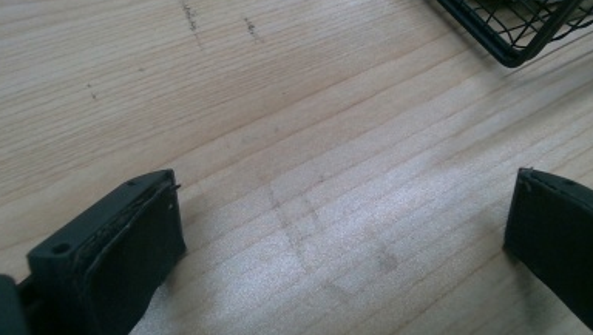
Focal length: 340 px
[request] Does the surface at column 456, row 298 or the wooden table near column 304, row 131 sit farther from the camera?
[reply] wooden table near column 304, row 131
[request] Does the surface at column 104, row 332 or the surface at column 541, row 133 sit farther from the camera?
[reply] surface at column 541, row 133
[request] Does the surface at column 538, row 110 or the surface at column 210, row 25 sit farther from the camera?
[reply] surface at column 210, row 25
[request] Does the surface at column 223, row 152 or the surface at column 152, row 25 sit farther from the camera?
[reply] surface at column 152, row 25
[request] dist the surface at column 210, row 25 to the surface at column 456, row 298? Report lengths in inches.
[reply] 5
[request] Next, the distance between the wooden table near column 304, row 131 and the surface at column 541, row 133. Report lengths in inches.
[reply] 3
[request] Can you estimate how far the surface at column 152, row 25 is from the surface at column 223, row 152? Report lengths in inches.
[reply] 3
[request] Measure the straight-line distance from the surface at column 538, row 110 to the surface at column 104, row 332. Report lengths in inches.
[reply] 6
